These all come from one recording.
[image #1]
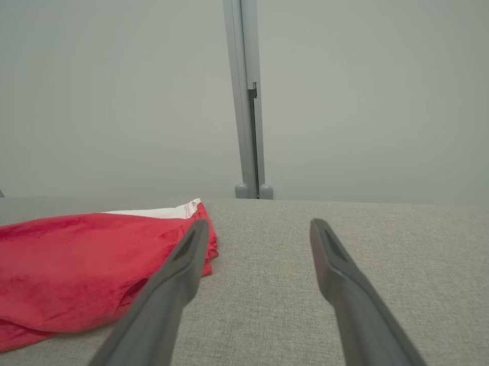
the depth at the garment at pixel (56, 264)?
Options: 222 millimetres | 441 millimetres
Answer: 222 millimetres
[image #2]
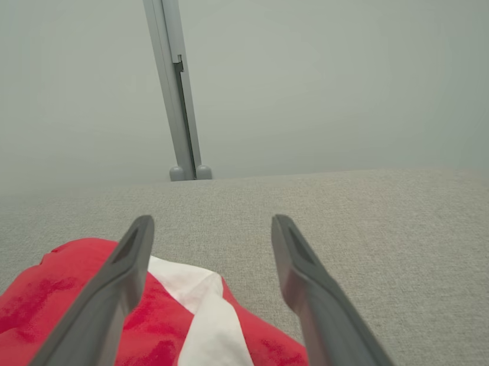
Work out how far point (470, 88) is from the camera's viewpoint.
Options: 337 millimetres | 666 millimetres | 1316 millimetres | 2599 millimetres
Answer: 666 millimetres
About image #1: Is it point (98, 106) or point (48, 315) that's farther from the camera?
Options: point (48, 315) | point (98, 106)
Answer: point (98, 106)
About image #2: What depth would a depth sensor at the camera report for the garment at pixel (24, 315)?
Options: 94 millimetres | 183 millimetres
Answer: 183 millimetres
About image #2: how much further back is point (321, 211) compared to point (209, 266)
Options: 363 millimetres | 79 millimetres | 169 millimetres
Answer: 79 millimetres
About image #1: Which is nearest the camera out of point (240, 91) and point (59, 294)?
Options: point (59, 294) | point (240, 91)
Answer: point (59, 294)
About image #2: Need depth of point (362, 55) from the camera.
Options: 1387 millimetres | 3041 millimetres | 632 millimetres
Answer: 632 millimetres
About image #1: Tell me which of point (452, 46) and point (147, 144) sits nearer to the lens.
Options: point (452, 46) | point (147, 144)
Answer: point (452, 46)
